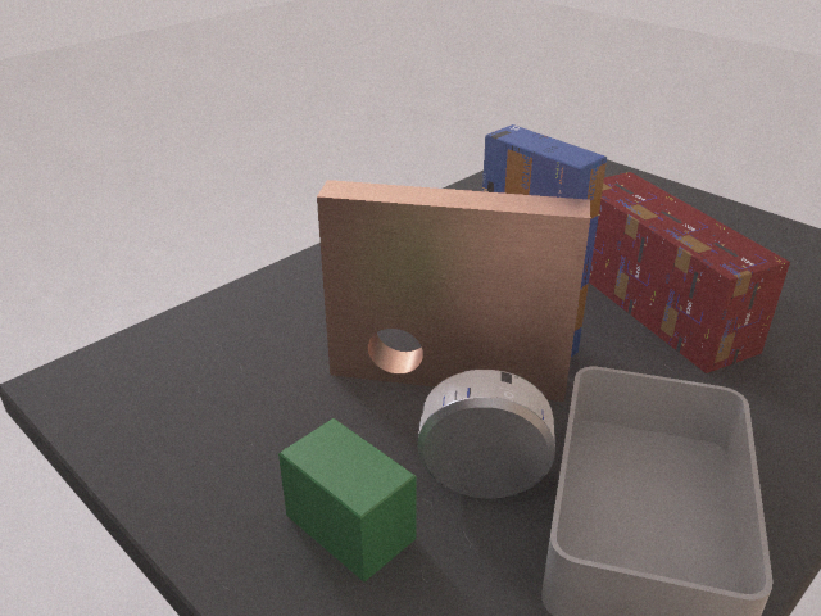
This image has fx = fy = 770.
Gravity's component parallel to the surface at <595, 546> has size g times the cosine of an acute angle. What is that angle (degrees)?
90°
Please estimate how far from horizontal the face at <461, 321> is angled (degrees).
90°
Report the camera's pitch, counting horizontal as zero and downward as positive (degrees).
34°
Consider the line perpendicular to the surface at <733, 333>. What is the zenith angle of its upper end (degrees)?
90°
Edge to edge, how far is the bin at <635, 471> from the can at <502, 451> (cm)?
0.5 cm
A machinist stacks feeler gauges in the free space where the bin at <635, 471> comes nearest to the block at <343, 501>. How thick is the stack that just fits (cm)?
7.9 cm
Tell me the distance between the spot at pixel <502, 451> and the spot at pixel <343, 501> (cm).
10.5 cm
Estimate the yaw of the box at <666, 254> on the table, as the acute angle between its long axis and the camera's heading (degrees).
26°
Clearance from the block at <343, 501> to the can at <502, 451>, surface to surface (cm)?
2.8 cm
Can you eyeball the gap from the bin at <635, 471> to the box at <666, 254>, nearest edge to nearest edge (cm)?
7.9 cm
